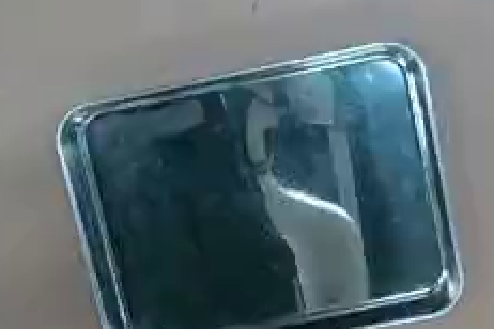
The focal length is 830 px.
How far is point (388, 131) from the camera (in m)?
0.594
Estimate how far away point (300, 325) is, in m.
0.615
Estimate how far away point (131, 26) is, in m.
0.594
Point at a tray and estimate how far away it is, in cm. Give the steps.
Location: (259, 208)
Edges: (83, 244), (441, 172)
Apparent size = √((441 - 83)² + (244 - 172)²) = 365 px
True size ≈ 26.6 cm
Depth = focal length · true size / apparent size = 830 · 26.6 / 365 = 60.5 cm
